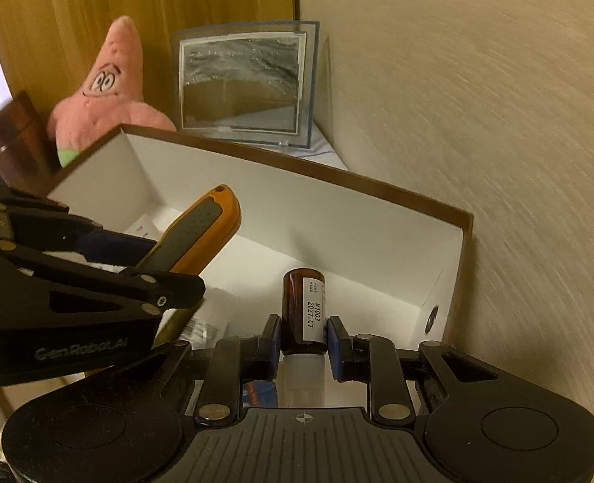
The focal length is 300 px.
Looking at this photo, what's the depth of the spot at pixel (90, 83)? Roughly is fine. Reply in plain English. 31 cm from the camera.
Can you tell me whether the spot at pixel (363, 314) or the spot at pixel (237, 49) is closer to the camera? Reply in plain English. Pretty sure it's the spot at pixel (363, 314).
Depth of the spot at pixel (298, 397) from the viewer? Roughly is fine. Reply in plain English. 11 cm or so.
What depth does the camera see the spot at pixel (136, 228) at? Roughly is fine. Reply in plain English. 26 cm from the camera.
How far does the spot at pixel (347, 14) lie from the point of view of this shot? Roughly is fine. Reply in plain English. Roughly 27 cm from the viewpoint.
How much distance lies between the spot at pixel (90, 83) and the spot at pixel (395, 172), point to point? Roughly is fine. Reply in plain English. Roughly 41 cm.
camera to the spot at pixel (395, 172) distance pls
Roughly is fine. Reply in plain English. Estimated at 28 cm.
